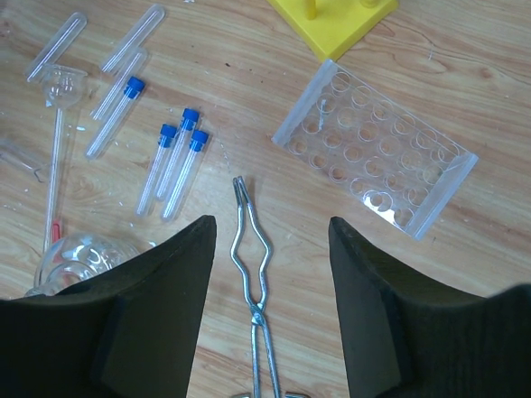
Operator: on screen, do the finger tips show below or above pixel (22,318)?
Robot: Above
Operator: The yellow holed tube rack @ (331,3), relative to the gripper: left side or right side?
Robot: Right
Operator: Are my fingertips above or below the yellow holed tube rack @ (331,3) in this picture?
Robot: Below
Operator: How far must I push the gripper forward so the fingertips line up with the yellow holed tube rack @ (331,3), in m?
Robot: Roughly 0.210 meters
